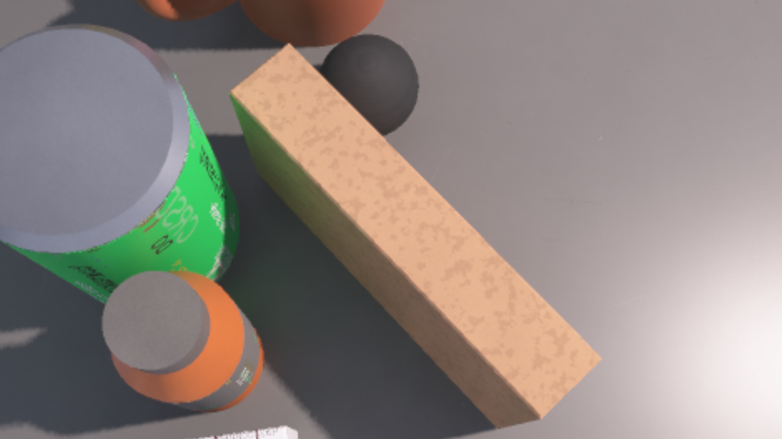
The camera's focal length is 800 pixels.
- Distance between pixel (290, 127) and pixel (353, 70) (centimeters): 6.0
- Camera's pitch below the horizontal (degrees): 73
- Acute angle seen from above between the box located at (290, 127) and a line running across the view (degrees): 47
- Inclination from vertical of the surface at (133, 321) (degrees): 90
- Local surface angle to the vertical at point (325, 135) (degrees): 90
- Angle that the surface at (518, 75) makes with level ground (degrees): 0
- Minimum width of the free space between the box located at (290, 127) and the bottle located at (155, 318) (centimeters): 4.5
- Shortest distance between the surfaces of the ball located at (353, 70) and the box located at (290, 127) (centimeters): 0.8
